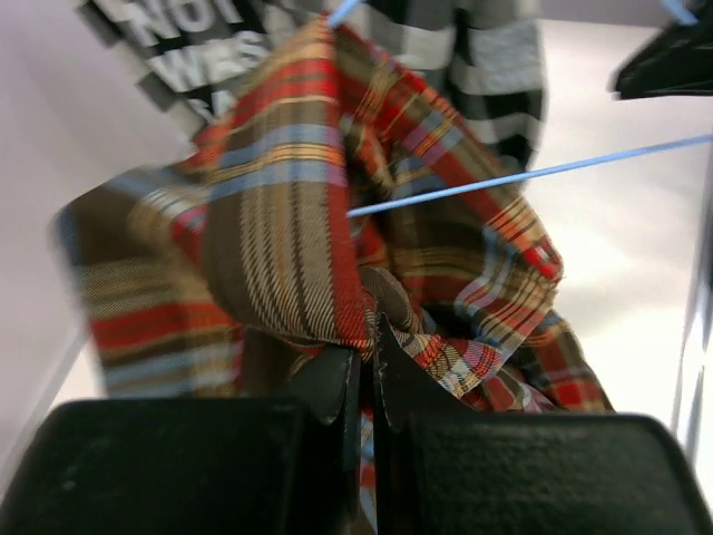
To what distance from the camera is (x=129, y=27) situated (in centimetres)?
39.3

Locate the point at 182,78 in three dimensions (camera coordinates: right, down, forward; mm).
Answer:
(-176, -185, 421)

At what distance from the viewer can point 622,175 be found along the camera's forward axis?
527 millimetres

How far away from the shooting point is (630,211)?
1.673ft

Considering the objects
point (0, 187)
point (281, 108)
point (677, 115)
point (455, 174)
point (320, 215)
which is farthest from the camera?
point (677, 115)

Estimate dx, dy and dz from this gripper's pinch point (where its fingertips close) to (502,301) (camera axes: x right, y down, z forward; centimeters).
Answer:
(7.8, -0.1, 9.3)

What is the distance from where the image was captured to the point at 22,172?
19.81 inches

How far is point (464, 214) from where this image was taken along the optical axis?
0.256 metres

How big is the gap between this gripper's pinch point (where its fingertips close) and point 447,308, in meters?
0.114

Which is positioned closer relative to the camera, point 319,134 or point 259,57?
point 319,134

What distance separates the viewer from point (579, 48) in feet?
1.991

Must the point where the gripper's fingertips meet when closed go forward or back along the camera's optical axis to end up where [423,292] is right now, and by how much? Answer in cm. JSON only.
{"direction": "forward", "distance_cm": 11.6}

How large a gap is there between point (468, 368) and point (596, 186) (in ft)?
1.451

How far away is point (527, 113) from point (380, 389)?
1.242 ft

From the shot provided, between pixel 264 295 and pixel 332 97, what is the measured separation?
0.072 metres

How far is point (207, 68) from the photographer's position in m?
0.422

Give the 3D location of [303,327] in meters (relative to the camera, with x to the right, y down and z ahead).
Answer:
(-0.015, 0.016, 0.115)

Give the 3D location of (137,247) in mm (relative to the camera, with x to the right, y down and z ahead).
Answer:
(-90, -8, 174)

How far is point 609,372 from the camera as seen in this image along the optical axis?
1.485 feet

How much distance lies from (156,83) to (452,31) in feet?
1.061

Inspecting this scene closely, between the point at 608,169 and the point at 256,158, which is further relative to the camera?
the point at 608,169

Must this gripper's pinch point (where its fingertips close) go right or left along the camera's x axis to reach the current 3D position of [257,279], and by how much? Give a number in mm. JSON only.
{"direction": "left", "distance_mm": 30}

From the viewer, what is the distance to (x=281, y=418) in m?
0.036

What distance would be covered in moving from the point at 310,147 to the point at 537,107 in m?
0.318

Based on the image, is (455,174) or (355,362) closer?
(355,362)

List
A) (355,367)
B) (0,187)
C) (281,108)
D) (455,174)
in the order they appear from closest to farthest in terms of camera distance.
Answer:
(355,367)
(281,108)
(455,174)
(0,187)

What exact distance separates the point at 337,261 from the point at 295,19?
0.324 metres
